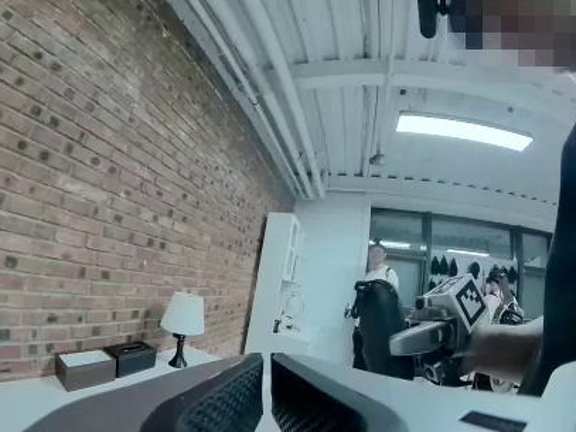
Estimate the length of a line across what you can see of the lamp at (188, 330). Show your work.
Actual size ≈ 16.7 cm
Edges: (167, 330), (203, 330)
Apparent size = 203 − 167 = 36 px
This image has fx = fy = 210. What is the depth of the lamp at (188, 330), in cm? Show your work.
Distance from the camera = focal length × actual size / apparent size = 210 × 16.7 / 36 = 97.4 cm
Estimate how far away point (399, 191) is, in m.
2.901
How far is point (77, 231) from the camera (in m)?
0.641
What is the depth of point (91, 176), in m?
0.665
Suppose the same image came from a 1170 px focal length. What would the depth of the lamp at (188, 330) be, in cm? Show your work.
Distance from the camera = focal length × actual size / apparent size = 1170 × 16.7 / 36 = 542.8 cm
